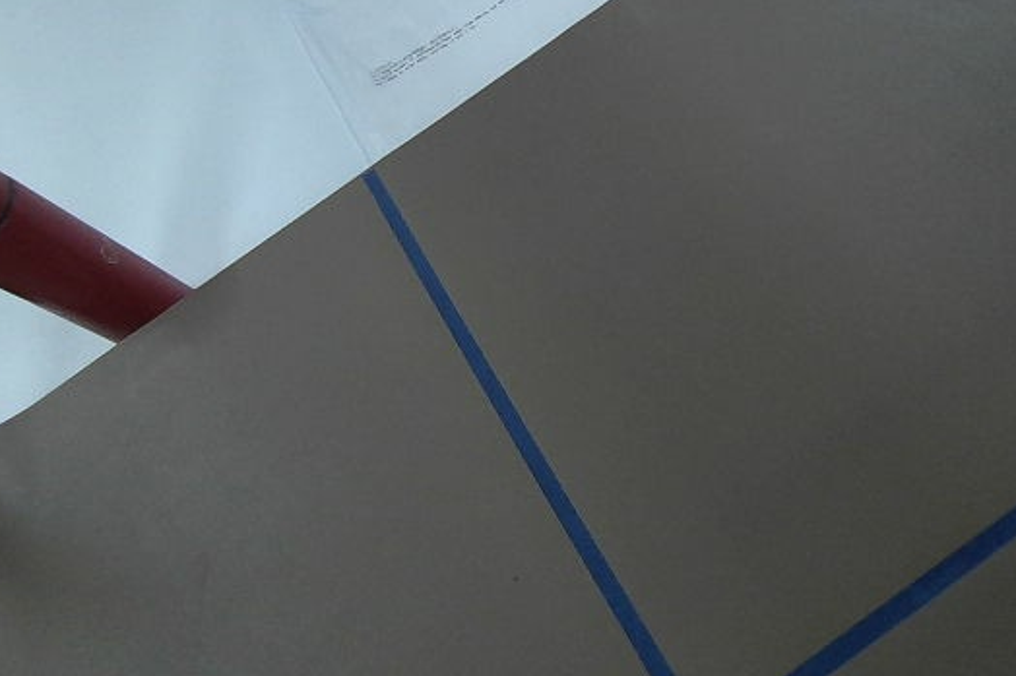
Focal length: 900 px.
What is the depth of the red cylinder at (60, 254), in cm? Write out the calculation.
Actual size ≈ 5.9 cm
Edge pixels: (32, 301), (80, 221)
Apparent size = sqrt((80 - 32)^2 + (301 - 221)^2) = 93 px
Distance = focal length * actual size / apparent size = 900 * 5.9 / 93 = 57.1 cm
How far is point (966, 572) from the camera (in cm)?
40.5
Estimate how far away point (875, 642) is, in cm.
40.3
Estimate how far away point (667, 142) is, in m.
0.551
